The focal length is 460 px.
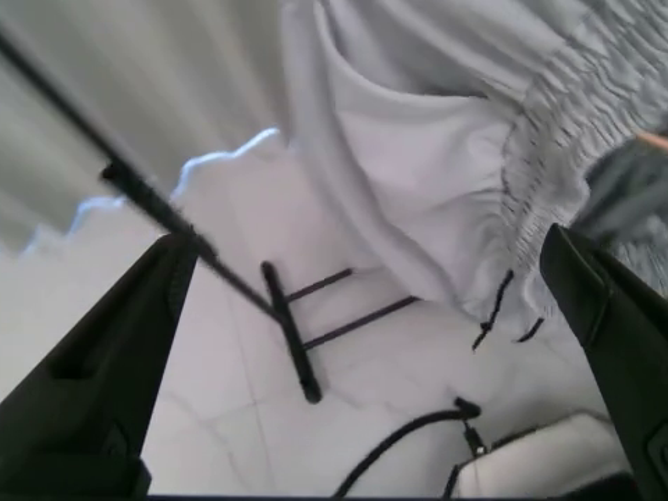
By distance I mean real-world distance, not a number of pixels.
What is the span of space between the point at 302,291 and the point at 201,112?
60.7 centimetres

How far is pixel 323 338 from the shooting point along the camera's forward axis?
1171 millimetres

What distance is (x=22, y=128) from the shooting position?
1.165 meters

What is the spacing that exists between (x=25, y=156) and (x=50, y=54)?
388 mm

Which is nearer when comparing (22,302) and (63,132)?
(63,132)

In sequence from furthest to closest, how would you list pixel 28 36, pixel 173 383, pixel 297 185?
1. pixel 297 185
2. pixel 173 383
3. pixel 28 36

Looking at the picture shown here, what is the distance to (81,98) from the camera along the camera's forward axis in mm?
1098

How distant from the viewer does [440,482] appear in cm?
98.4

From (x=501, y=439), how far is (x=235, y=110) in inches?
44.69

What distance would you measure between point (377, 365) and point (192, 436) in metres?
0.505

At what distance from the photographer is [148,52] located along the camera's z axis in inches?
43.55

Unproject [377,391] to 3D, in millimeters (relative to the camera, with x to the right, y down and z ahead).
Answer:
(109, 345, 1095)

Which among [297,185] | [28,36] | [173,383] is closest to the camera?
[28,36]

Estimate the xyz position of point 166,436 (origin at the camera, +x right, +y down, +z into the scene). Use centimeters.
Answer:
(-43.0, 47.9, 114.9)

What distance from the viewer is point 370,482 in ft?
3.324

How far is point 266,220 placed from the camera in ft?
4.437

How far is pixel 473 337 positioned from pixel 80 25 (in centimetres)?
116.8

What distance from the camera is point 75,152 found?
1.279m

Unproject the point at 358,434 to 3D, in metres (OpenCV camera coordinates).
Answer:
(0.059, 0.437, 1.062)

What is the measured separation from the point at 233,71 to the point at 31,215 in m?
0.759

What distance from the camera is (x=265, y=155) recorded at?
1.456m
